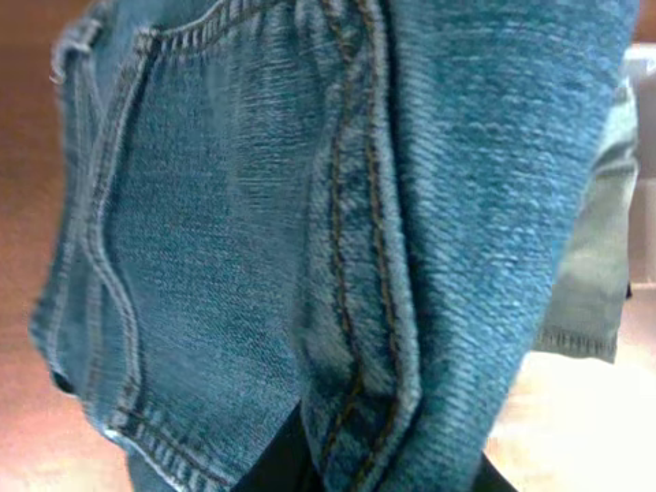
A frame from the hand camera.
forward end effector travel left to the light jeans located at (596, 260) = 0.250 m
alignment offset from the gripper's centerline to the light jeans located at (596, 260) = right: 0.179 m, down: 0.097 m
